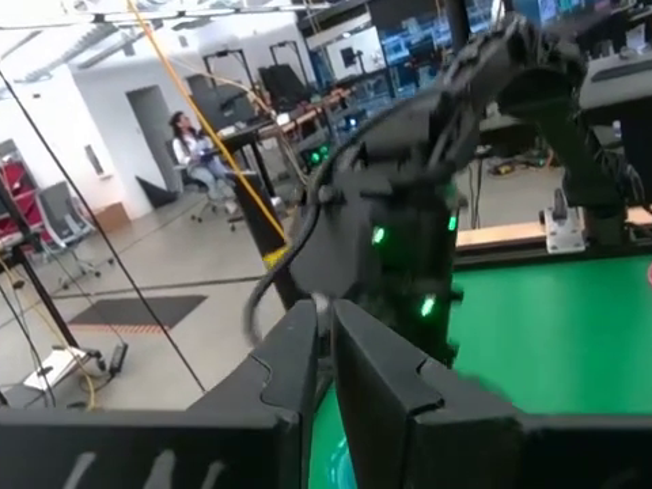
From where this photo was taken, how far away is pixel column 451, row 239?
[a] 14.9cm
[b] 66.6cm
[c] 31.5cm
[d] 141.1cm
[c]
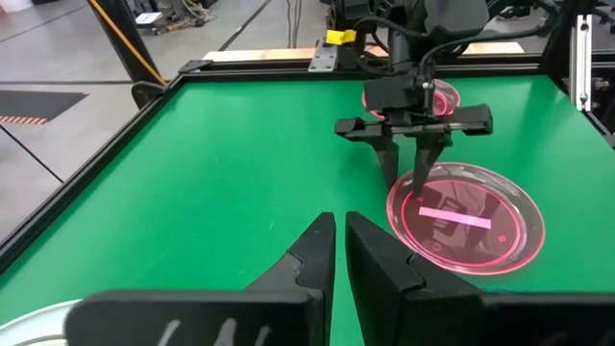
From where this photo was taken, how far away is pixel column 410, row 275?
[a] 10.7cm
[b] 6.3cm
[b]
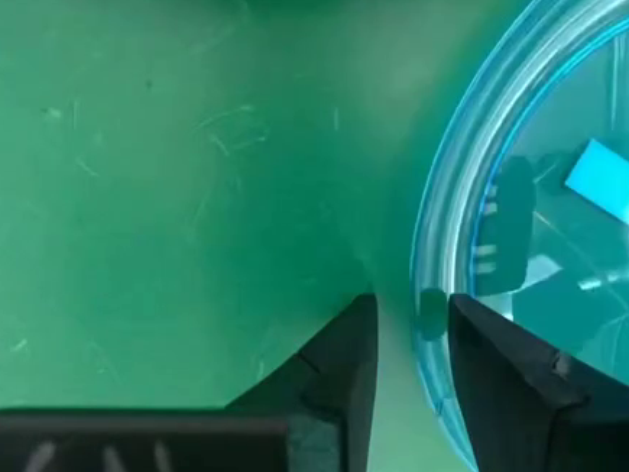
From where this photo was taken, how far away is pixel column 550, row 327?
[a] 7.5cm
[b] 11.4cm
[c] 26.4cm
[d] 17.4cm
[b]
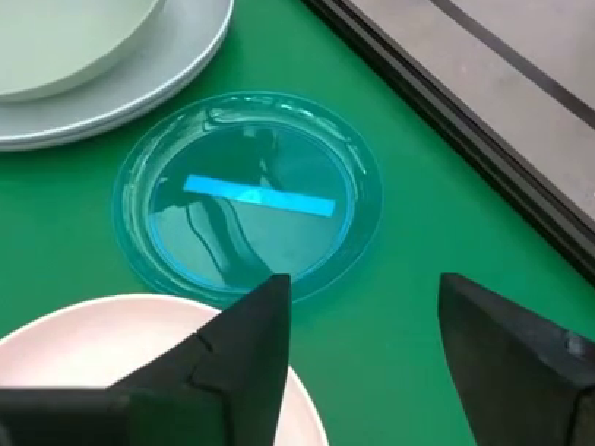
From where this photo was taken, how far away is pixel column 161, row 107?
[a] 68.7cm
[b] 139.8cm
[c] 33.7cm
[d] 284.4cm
[c]
